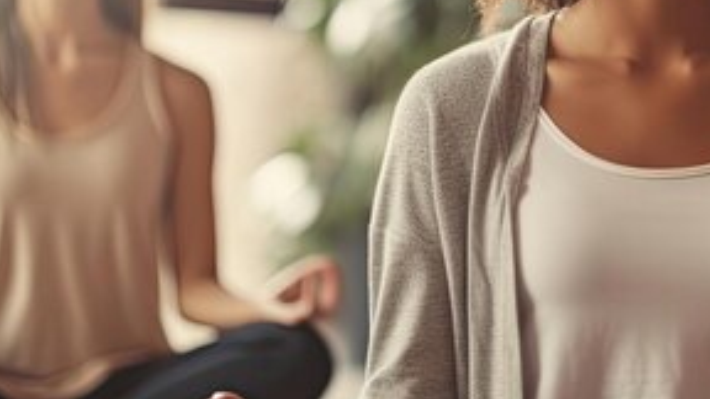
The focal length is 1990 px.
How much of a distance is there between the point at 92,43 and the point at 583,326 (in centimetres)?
149

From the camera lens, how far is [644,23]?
1.63 meters

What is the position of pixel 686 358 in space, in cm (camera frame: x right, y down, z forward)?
(25, 12, 150)

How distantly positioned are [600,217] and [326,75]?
416cm

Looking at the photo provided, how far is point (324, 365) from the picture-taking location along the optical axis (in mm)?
2850

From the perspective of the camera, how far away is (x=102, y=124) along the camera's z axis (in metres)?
2.83

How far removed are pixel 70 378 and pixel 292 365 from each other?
1.01 ft

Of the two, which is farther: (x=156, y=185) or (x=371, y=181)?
(x=371, y=181)

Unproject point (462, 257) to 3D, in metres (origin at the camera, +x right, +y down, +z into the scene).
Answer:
(0.09, 0.05, 1.60)

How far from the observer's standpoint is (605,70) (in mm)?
1630

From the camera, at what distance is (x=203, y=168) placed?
112 inches

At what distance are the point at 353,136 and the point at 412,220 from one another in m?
3.66

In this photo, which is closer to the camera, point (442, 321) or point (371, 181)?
point (442, 321)

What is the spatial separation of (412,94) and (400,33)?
3540mm

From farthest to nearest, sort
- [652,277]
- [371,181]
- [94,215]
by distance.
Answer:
[371,181] > [94,215] > [652,277]

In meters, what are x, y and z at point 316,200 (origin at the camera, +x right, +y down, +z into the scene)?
(-0.10, 0.00, 5.25)

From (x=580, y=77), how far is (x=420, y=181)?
0.16 metres

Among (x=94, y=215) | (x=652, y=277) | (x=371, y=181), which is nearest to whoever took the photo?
(x=652, y=277)

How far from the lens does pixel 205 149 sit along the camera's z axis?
113 inches

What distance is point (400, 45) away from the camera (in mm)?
5172

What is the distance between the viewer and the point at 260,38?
5900 mm

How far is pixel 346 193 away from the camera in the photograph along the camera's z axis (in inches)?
204

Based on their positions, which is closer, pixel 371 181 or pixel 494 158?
pixel 494 158
